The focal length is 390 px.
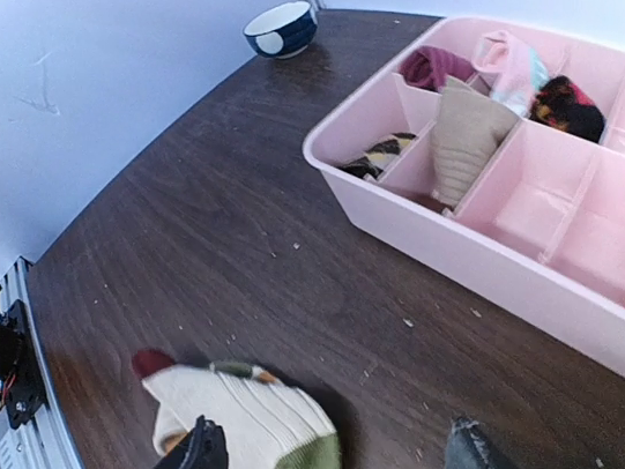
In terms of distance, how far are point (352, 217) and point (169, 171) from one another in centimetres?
29.3

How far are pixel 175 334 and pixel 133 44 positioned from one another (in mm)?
471

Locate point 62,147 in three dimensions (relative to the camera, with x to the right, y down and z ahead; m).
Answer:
(-0.398, -0.137, 0.527)

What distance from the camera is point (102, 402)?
310 millimetres

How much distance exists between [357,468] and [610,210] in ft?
0.819

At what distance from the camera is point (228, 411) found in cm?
23.2

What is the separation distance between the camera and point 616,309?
0.137 m

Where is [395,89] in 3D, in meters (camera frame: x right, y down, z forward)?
(0.070, -0.124, 0.313)

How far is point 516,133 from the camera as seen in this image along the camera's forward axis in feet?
0.766

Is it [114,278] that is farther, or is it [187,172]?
[187,172]

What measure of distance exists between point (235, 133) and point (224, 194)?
11.0 centimetres

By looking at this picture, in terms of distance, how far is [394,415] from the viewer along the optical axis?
0.741 ft

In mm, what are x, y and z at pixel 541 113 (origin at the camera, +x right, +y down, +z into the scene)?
(163, -86, 238)

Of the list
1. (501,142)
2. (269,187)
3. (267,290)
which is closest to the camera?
(501,142)

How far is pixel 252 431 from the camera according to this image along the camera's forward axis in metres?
0.223

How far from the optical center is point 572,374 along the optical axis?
0.195 meters

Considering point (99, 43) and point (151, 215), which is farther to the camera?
point (99, 43)

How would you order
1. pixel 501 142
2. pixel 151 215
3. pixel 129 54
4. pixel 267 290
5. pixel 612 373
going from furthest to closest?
pixel 129 54, pixel 151 215, pixel 267 290, pixel 501 142, pixel 612 373

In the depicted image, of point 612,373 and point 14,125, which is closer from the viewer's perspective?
point 612,373

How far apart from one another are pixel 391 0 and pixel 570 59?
396 millimetres

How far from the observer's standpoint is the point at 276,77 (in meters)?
0.541

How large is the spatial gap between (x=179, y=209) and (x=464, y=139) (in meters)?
0.318

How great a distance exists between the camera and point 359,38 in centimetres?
53.2
